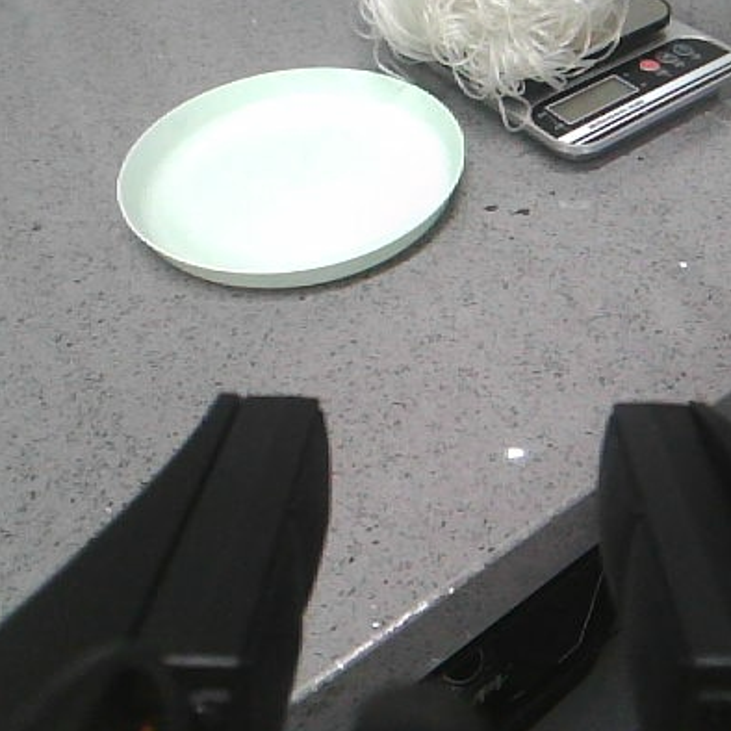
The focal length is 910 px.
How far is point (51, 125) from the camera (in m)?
0.561
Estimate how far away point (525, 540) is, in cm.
33.8
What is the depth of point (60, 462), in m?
0.370
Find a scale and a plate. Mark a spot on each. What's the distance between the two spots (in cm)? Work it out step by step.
Scale: pixel (665, 65), depth ≈ 54.2 cm
Plate: pixel (290, 177), depth ≈ 50.0 cm
Difference in the image plane ≈ 22.6 cm
Depth difference = 54.2 − 50.0 = 4.2 cm
Total distance = √(difference in the image plane² + depth difference²) = √(22.6² + 4.2²) = 23.0 cm
